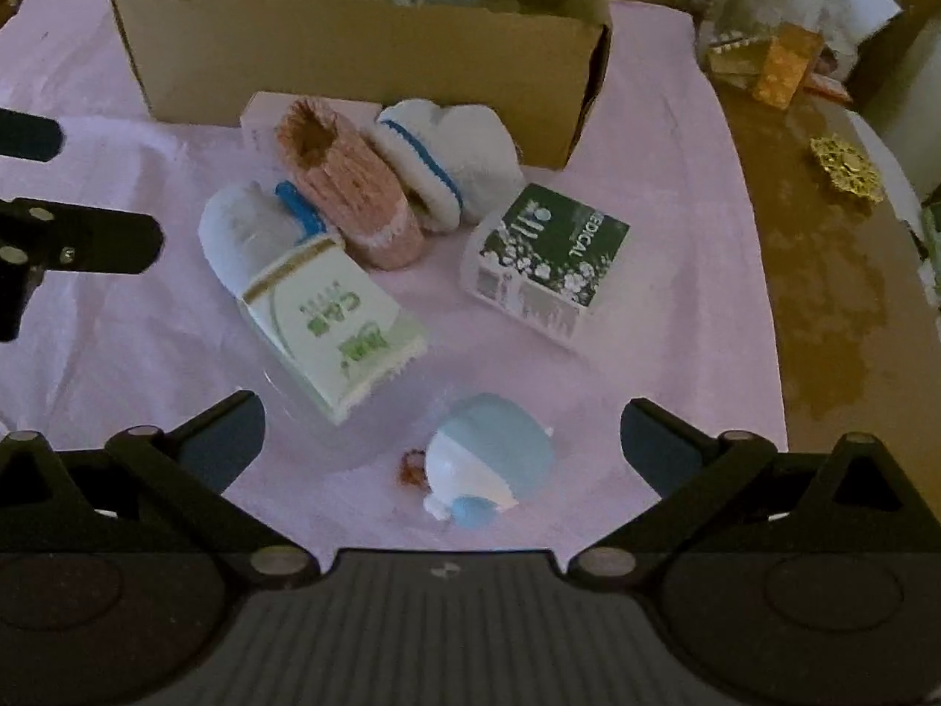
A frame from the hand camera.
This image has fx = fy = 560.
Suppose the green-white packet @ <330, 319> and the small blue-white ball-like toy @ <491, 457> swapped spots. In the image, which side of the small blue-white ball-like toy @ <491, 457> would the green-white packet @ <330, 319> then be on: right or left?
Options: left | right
right
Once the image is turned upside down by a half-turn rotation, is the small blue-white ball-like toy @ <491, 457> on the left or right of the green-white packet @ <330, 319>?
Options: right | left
left
